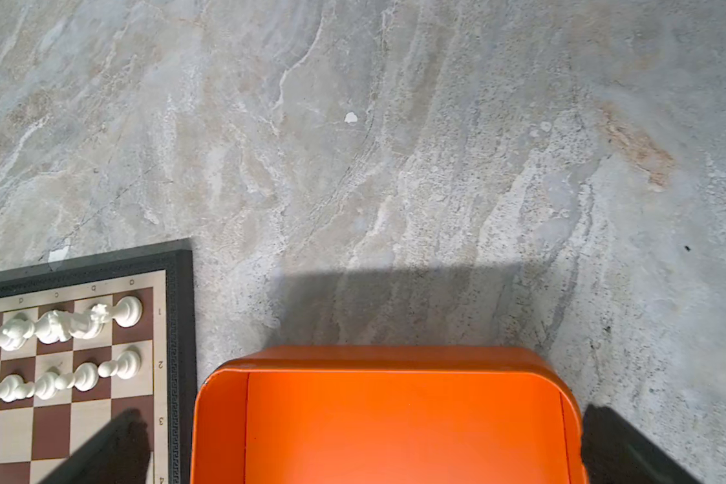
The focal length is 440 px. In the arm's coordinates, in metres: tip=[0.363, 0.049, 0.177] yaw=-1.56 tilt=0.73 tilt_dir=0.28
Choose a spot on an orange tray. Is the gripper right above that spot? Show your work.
Orange tray: pixel (376, 459)
Spot straight below the gripper: (424, 346)
Error right in the image ≈ -0.030 m
Error up in the image ≈ -0.058 m
Image right, in the arm's axes = (cos(yaw), sin(yaw)) = (cos(-1.56), sin(-1.56)) = (0.011, -1.000)
Image up, in the arm's axes = (-sin(yaw), cos(yaw)) = (1.000, 0.011)
Move = error right · image right + error up · image up = -0.030 · (0.011, -1.000) + (-0.058) · (1.000, 0.011) = (-0.058, 0.029) m
Goal = tip + move = (0.363, 0.049) + (-0.058, 0.029) = (0.305, 0.078) m
Length of the move = √((-0.058)² + 0.029²) = 0.065 m
Lined up (within 0.02 m)? 0.065 ≥ 0.02, so no
